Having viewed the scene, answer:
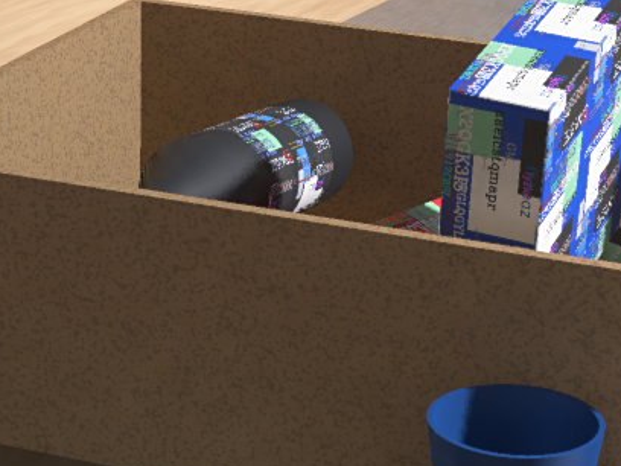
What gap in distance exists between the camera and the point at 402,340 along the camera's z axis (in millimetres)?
1244

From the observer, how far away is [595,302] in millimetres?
1196

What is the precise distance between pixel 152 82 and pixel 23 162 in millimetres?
185

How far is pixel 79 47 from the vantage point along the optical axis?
1.595 meters

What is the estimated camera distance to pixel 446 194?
49.38 inches

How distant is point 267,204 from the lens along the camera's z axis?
1468mm

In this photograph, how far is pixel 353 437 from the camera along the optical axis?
50.15 inches

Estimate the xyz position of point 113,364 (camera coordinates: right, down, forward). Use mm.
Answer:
(-113, 75, 1316)

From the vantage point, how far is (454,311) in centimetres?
122.7

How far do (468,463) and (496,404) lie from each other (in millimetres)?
79

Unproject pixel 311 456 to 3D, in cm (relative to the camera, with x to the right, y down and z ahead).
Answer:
(0.0, 12.5, 128.7)

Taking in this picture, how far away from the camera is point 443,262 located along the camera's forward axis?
4.005 feet

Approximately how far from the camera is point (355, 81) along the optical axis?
1637 mm

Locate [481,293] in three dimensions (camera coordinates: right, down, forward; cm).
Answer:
(9.0, 3.2, 121.8)
